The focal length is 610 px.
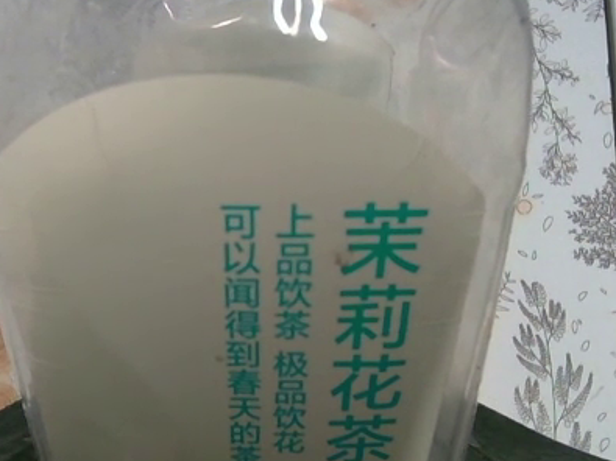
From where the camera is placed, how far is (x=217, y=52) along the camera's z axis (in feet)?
0.171

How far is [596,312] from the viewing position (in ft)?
1.034

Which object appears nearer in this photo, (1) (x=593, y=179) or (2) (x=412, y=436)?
(2) (x=412, y=436)

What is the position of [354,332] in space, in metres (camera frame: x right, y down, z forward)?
(0.004, 0.009, 0.055)

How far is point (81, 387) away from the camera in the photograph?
5.8 cm

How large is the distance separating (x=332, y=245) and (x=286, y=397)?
16 mm

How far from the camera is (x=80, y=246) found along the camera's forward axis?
5.1cm

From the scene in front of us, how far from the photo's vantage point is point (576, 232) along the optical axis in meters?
0.325

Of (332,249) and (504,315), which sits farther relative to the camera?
(504,315)

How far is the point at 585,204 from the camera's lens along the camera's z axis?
326 mm

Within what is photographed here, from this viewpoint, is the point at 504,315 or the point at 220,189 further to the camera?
the point at 504,315

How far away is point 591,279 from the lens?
12.55 inches

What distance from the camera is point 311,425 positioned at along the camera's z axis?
0.192 ft

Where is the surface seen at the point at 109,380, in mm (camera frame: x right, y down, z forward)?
(-19, 15, 57)

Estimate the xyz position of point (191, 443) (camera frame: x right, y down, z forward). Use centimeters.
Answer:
(-1.2, 2.1, 5.9)

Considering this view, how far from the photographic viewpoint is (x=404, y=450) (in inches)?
2.46

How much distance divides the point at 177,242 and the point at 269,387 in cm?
1.7

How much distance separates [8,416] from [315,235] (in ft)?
0.223

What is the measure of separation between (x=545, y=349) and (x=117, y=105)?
0.310m

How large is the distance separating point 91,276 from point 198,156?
0.015 meters

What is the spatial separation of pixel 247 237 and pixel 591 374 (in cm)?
30.6
